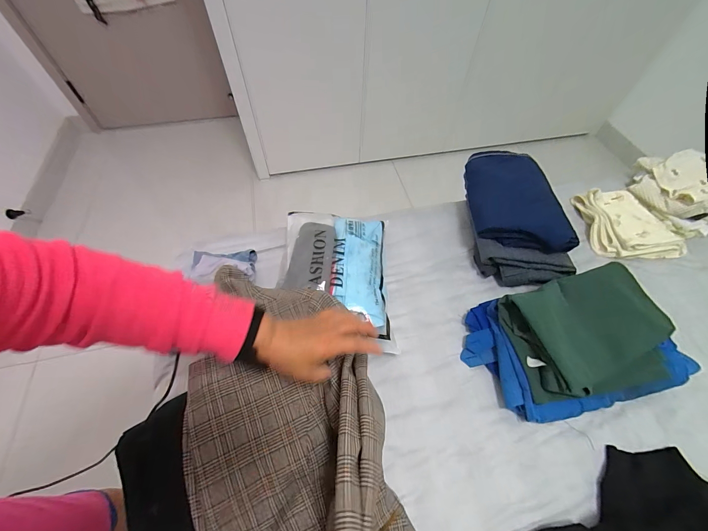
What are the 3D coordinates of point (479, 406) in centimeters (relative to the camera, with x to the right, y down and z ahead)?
(22.5, 25.4, 54.6)

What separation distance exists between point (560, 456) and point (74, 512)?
80.4 centimetres

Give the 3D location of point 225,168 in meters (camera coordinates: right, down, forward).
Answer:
(-0.852, -0.645, 2.017)

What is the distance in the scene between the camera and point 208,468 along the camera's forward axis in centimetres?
40.5

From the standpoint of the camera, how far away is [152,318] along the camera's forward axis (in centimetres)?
29.7

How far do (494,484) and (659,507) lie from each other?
239 millimetres

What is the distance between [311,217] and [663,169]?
3.130ft

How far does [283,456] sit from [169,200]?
2.317m

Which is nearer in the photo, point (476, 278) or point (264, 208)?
point (476, 278)

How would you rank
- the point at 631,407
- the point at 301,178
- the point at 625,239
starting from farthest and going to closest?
1. the point at 301,178
2. the point at 625,239
3. the point at 631,407

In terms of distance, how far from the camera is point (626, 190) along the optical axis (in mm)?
858

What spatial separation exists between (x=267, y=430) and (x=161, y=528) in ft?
0.589

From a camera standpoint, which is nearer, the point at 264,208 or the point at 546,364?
the point at 546,364

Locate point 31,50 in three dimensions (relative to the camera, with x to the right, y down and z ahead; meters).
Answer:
(-1.577, -1.053, 1.483)

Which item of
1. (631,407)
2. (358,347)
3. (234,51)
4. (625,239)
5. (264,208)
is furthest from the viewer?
(264,208)

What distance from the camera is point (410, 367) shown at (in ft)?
1.894

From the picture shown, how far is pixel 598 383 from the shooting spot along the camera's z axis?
1.638 feet

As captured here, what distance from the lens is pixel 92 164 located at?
1.908 m

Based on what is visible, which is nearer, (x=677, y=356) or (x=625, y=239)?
(x=677, y=356)

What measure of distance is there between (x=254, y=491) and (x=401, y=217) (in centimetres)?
62.7

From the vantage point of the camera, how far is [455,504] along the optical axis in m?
0.468

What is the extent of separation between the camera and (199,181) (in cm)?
214.1

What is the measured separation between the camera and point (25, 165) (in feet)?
5.807
